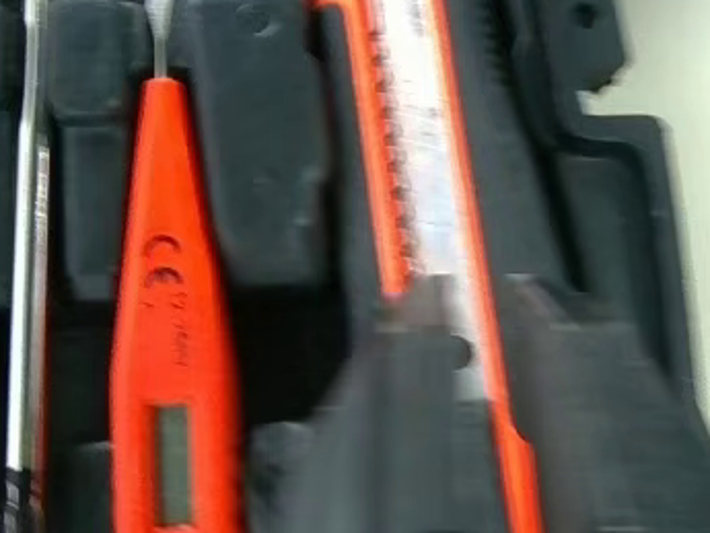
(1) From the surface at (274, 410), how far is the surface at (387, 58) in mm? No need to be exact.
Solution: Around 60 mm
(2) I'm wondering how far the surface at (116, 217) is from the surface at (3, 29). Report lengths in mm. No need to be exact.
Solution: Around 35 mm
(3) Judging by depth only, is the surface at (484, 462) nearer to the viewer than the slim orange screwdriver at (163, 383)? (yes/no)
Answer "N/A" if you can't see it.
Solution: Yes
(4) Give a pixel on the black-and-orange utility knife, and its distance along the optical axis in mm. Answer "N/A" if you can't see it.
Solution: (441, 157), 128 mm
